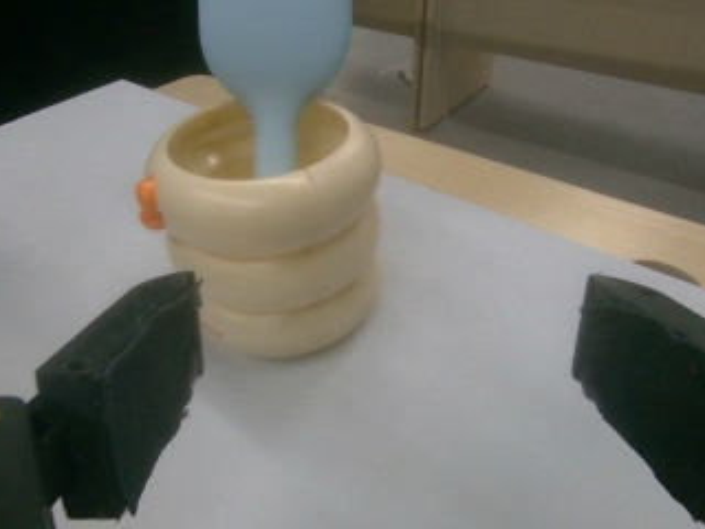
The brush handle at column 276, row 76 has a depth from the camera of 8 inches.
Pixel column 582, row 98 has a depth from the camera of 80 inches.
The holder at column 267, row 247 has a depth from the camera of 7 inches.
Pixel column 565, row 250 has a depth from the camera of 12 inches.
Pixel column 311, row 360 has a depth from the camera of 9 inches.
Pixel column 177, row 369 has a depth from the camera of 3 inches.
